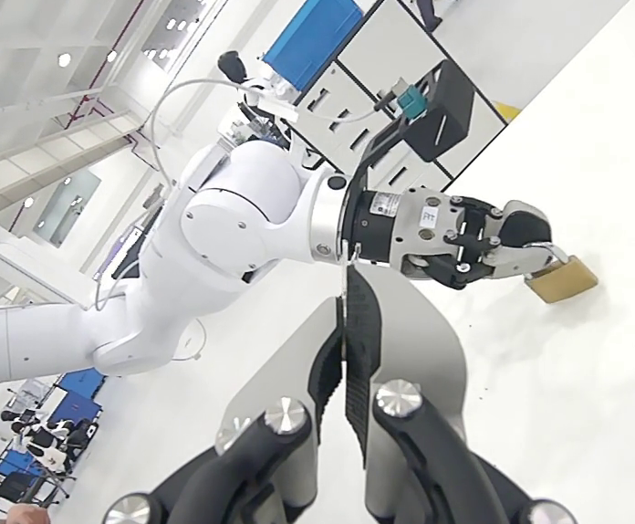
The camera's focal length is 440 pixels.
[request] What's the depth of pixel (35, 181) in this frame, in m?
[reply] approximately 5.267 m
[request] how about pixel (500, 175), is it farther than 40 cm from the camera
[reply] yep
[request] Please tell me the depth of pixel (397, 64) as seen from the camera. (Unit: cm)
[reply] approximately 234.6 cm
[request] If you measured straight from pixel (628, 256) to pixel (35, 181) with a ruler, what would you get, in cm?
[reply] approximately 622.1 cm
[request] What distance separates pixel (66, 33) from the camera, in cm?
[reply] approximately 523.6 cm
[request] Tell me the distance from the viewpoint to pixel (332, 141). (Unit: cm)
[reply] approximately 264.2 cm
